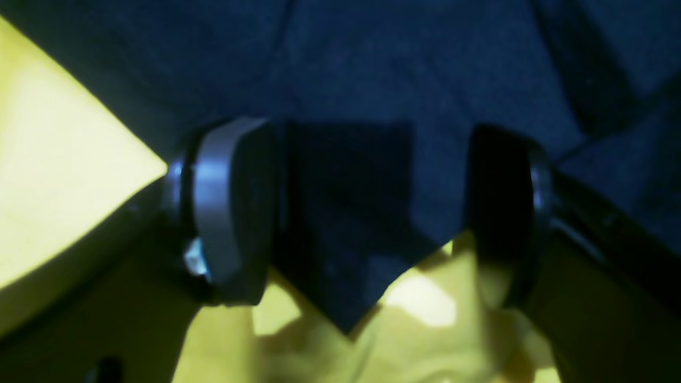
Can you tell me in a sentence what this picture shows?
A close-up, blurry view shows dark navy fabric over a pale yellowish surface, with two dark gripper fingers reaching in from the lower left and right.
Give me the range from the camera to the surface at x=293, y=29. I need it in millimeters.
123
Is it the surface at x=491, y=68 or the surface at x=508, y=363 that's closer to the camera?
surface at x=491, y=68
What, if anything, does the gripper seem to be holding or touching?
Possibly the dark fabric; contact isn't clear.
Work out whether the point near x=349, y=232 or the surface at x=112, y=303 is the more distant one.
point near x=349, y=232
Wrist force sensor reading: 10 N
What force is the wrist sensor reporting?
The wrist force sensor reports 10 N.
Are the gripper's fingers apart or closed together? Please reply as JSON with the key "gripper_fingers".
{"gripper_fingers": "apart"}
